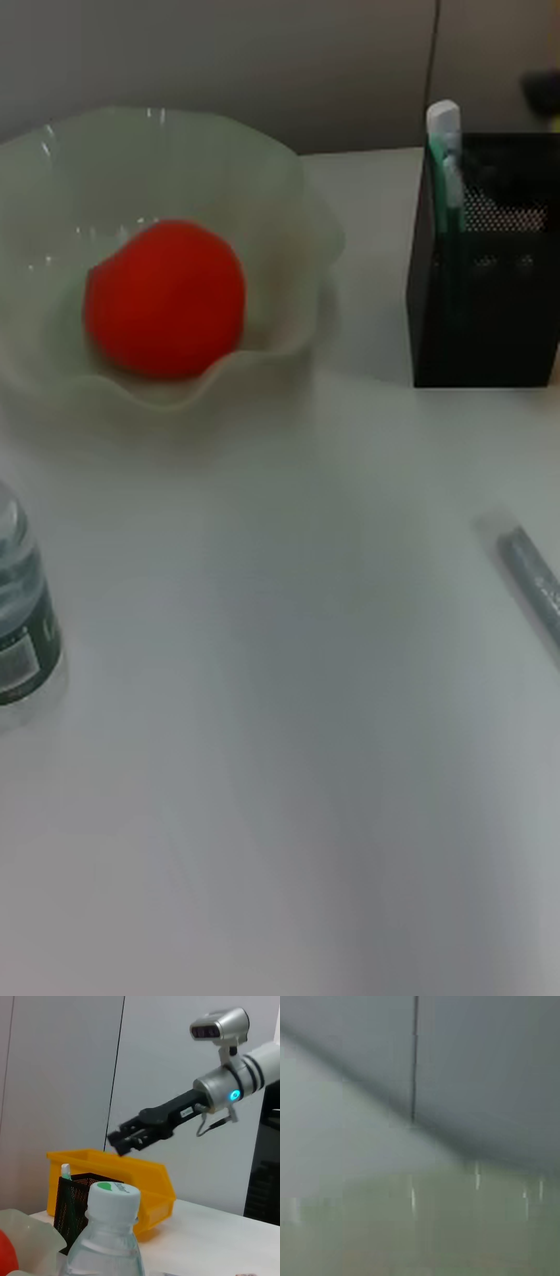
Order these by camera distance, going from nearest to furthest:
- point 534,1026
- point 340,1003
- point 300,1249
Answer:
point 300,1249, point 534,1026, point 340,1003

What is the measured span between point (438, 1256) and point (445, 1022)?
16.1 centimetres

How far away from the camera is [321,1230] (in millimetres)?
438

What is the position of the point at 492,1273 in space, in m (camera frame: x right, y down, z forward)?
(0.038, 0.073, 0.467)

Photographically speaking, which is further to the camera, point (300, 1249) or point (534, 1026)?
point (534, 1026)

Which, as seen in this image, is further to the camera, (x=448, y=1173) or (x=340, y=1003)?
(x=340, y=1003)

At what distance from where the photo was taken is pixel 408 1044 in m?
0.596

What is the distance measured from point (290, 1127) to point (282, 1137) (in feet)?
0.042

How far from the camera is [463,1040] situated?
551 mm

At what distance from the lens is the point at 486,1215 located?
46.8 cm

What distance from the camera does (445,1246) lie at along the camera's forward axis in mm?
468

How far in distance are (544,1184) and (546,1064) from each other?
0.079m

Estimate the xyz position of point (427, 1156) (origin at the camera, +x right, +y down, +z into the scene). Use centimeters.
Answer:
(0.5, 1.3, 57.4)

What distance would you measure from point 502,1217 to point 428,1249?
0.042 m

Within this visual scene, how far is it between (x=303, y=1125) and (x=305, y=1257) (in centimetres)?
18.5

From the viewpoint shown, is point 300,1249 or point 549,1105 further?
point 549,1105

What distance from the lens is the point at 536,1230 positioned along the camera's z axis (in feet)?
1.515

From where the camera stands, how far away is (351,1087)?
645 millimetres

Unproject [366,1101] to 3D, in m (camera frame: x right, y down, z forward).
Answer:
(-0.037, -0.025, 0.629)

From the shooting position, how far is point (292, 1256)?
424mm

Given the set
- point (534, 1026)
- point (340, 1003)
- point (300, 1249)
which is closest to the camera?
point (300, 1249)

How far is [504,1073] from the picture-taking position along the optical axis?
1.757 feet
